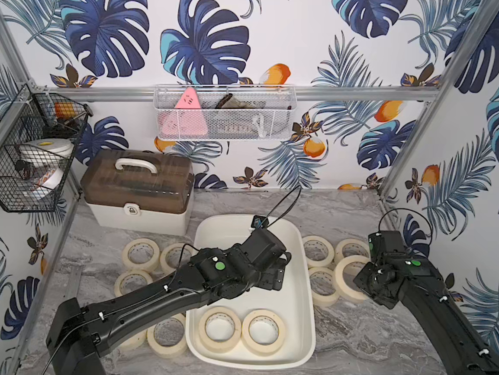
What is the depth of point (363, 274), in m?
0.773
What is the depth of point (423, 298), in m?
0.530
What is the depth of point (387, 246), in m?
0.661
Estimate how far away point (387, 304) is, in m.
0.739
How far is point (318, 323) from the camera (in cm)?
91.1
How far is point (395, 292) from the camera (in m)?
0.594
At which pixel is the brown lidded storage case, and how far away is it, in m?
(152, 193), 1.009 m
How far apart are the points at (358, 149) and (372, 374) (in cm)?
71.6
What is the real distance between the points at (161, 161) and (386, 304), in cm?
73.4
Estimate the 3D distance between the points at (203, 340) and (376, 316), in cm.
50.2
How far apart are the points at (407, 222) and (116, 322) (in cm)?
108.2
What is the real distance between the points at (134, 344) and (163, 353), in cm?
8.0
